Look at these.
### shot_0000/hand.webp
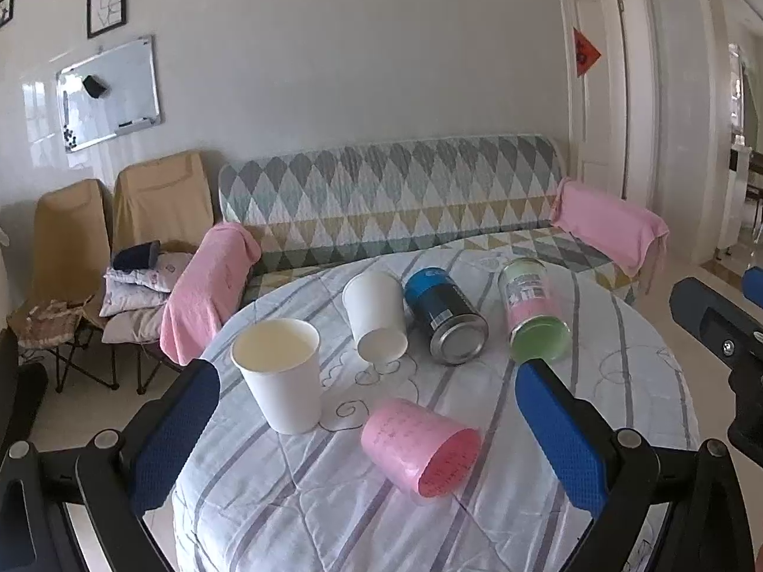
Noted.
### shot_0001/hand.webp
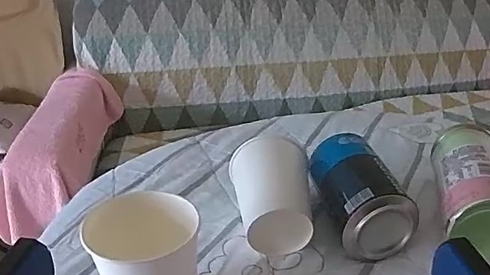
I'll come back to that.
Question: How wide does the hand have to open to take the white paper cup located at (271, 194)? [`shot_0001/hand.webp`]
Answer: Approx. 6.0 cm

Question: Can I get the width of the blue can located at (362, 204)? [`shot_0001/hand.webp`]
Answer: Approx. 5.8 cm

